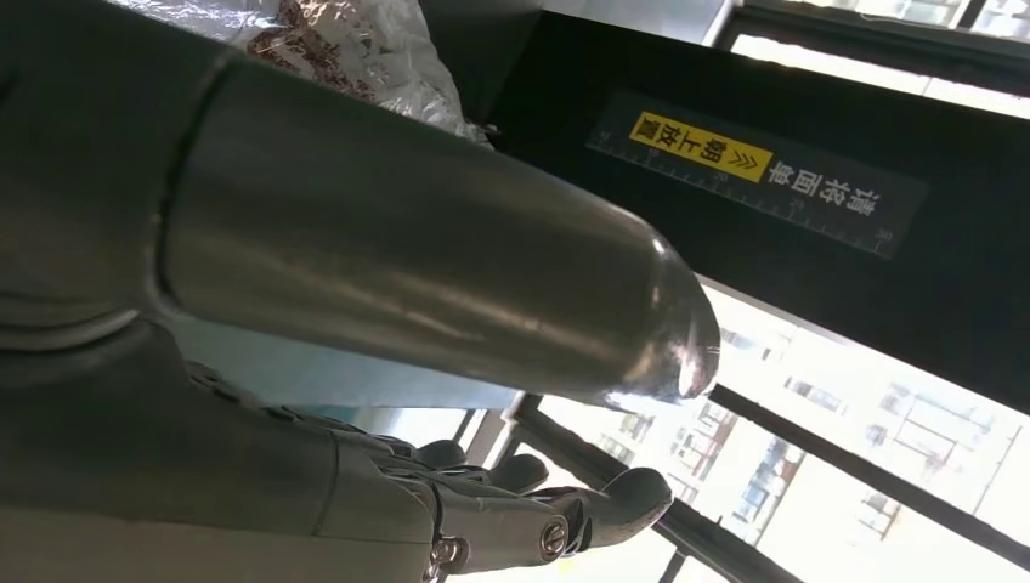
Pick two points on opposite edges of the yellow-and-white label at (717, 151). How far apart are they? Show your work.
Real size: about 8.9 cm
Edge pixels: (635, 124), (767, 168)
Size in the image = sqrt((767 - 635)^2 + (168 - 124)^2) = 139 px
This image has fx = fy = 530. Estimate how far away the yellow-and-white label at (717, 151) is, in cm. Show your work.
Distance from the camera = focal length * real size / size in the image = 530 * 8.9 / 139 = 33.9 cm
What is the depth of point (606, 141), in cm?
36.3
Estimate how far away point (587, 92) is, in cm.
37.4
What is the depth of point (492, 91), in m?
0.395
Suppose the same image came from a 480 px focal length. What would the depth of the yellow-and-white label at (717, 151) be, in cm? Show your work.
Distance from the camera = focal length * real size / size in the image = 480 * 8.9 / 139 = 30.7 cm
